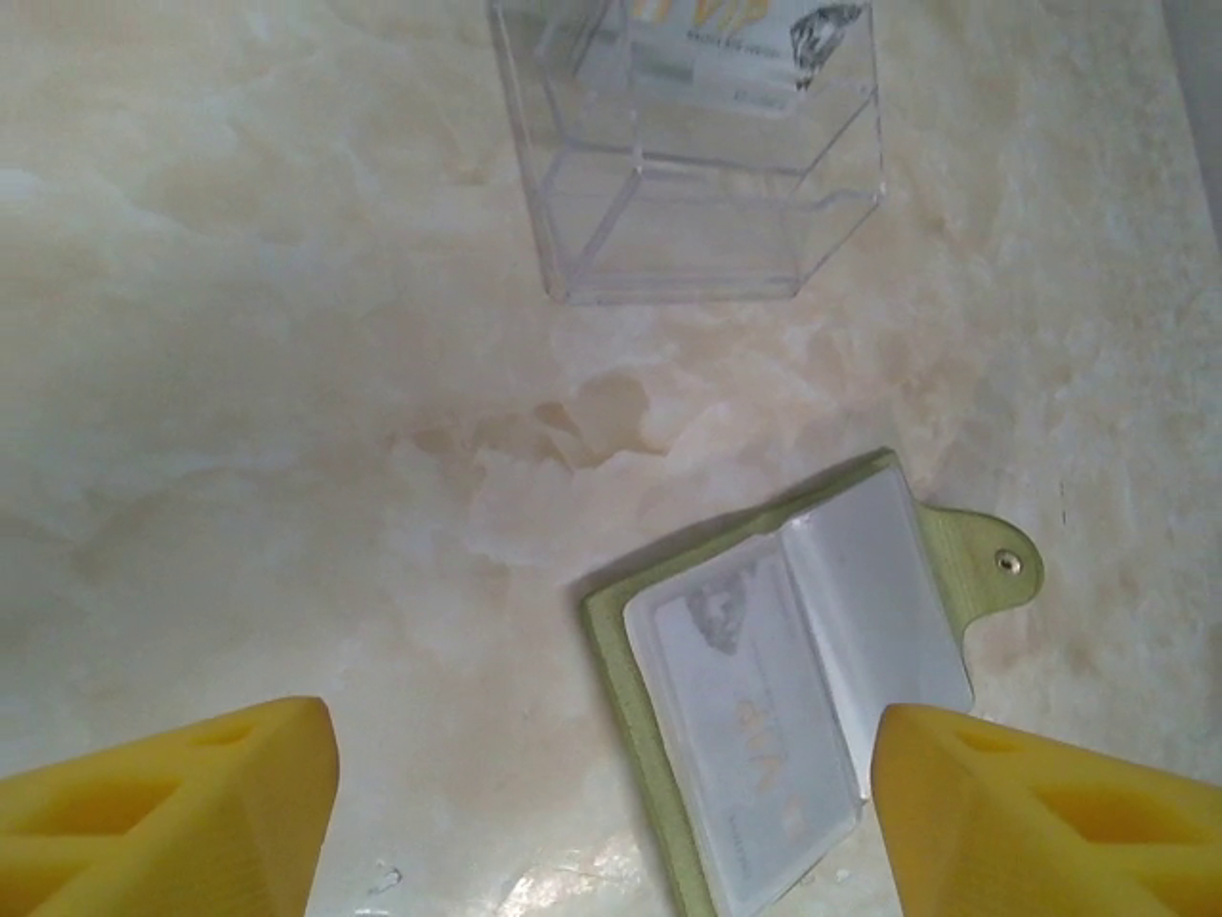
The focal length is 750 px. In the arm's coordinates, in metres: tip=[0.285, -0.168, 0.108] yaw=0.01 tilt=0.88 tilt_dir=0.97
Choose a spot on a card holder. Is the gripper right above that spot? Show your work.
Card holder: at (802, 698)
Where the gripper would land: (362, 692)
Gap right in the image ≈ 0.133 m
Gap up in the image ≈ -0.005 m
Image right, in the arm's axes = (cos(yaw), sin(yaw)) = (cos(0.01), sin(0.01)) = (1.000, 0.010)
Image up, in the arm's axes = (-sin(yaw), cos(yaw)) = (-0.010, 1.000)
Move = gap right · image right + gap up · image up = 0.133 · (1.000, 0.010) + (-0.005) · (-0.010, 1.000) = (0.133, -0.004) m
New position = tip + move = (0.285, -0.168) + (0.133, -0.004) = (0.418, -0.172) m
Distance to move = √(0.133² + (-0.004)²) = 0.133 m
Lined up (within 0.02 m)? 0.133 ≥ 0.02, so no
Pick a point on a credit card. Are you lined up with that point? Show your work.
Credit card: at (749, 717)
Where the gripper would land: (362, 692)
Gap right in the image ≈ 0.111 m
Gap up in the image ≈ -0.010 m
Image right, in the arm's axes = (cos(yaw), sin(yaw)) = (cos(0.01), sin(0.01)) = (1.000, 0.010)
Image up, in the arm's axes = (-sin(yaw), cos(yaw)) = (-0.010, 1.000)
Move = gap right · image right + gap up · image up = 0.111 · (1.000, 0.010) + (-0.010) · (-0.010, 1.000) = (0.111, -0.009) m
New position = tip + move = (0.285, -0.168) + (0.111, -0.009) = (0.396, -0.177) m
Distance to move = √(0.111² + (-0.009)²) = 0.111 m
Lined up (within 0.02 m)? 0.111 ≥ 0.02, so no
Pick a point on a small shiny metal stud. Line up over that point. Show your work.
Small shiny metal stud: at (1007, 562)
Where the gripper would land: (362, 692)
Gap right in the image ≈ 0.235 m
Gap up in the image ≈ 0.042 m
Image right, in the arm's axes = (cos(yaw), sin(yaw)) = (cos(0.01), sin(0.01)) = (1.000, 0.010)
Image up, in the arm's axes = (-sin(yaw), cos(yaw)) = (-0.010, 1.000)
Move = gap right · image right + gap up · image up = 0.235 · (1.000, 0.010) + 0.042 · (-0.010, 1.000) = (0.235, 0.044) m
New position = tip + move = (0.285, -0.168) + (0.235, 0.044) = (0.520, -0.124) m
Distance to move = √(0.235² + 0.044²) = 0.239 m
Lined up to begin with (within 0.02 m)? 0.239 ≥ 0.02, so no
